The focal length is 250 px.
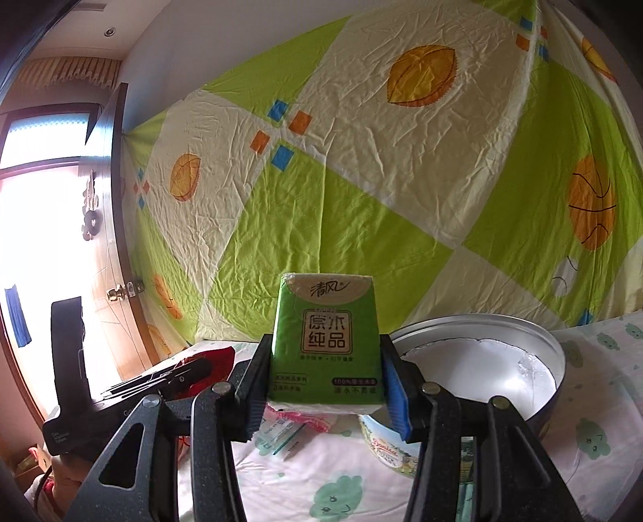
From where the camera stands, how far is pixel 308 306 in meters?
0.114

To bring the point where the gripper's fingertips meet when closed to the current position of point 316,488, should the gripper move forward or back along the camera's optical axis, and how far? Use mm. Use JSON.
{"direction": "forward", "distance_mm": 47}

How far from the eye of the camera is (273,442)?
0.239 metres

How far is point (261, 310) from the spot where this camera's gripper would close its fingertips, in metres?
0.405

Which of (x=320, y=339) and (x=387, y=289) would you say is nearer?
(x=320, y=339)

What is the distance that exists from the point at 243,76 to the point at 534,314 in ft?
2.459

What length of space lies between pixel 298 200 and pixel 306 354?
35.2 cm

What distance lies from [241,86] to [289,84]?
13.0 cm

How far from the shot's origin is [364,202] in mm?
367

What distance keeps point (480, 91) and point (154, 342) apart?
1189 millimetres

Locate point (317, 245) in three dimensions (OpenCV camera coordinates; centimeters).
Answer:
(-1.1, -5.1, 41.5)

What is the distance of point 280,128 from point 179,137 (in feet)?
1.125

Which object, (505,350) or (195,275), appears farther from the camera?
(195,275)

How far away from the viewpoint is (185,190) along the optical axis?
52.1cm

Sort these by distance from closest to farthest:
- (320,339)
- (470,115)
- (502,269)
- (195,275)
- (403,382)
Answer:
(403,382) → (320,339) → (470,115) → (502,269) → (195,275)

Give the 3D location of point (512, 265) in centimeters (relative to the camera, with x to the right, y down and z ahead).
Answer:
(31.1, -1.8, 32.3)

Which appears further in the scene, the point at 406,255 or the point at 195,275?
the point at 195,275

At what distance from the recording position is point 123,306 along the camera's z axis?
72.3 cm

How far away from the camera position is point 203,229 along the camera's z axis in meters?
0.519

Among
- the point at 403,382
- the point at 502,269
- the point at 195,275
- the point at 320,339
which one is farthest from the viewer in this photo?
the point at 195,275

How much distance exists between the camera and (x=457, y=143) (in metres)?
0.291

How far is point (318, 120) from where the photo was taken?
36.0 centimetres

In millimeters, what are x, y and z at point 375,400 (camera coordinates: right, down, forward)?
(20, 49, 88)

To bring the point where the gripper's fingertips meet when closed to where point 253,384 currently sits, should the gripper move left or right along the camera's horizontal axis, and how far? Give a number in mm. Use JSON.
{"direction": "left", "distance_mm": 25}

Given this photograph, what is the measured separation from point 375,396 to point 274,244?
0.392 meters

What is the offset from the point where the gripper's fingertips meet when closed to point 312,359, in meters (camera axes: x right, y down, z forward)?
(-0.006, -0.002, -0.031)

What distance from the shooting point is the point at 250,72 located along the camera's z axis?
38.0 cm
